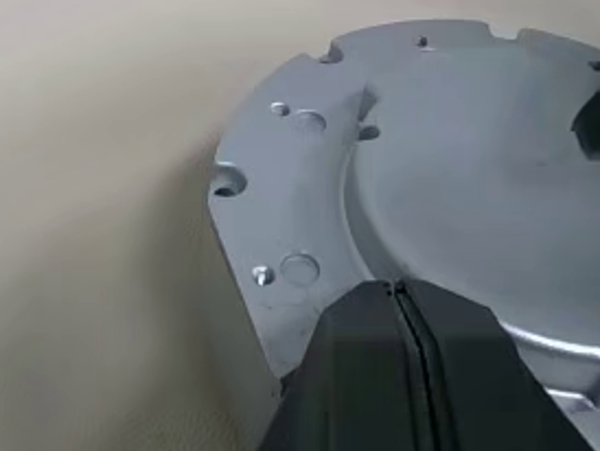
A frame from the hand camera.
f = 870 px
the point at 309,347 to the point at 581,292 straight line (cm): 4.2
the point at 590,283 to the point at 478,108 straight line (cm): 3.4
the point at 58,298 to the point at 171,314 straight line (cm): 1.8
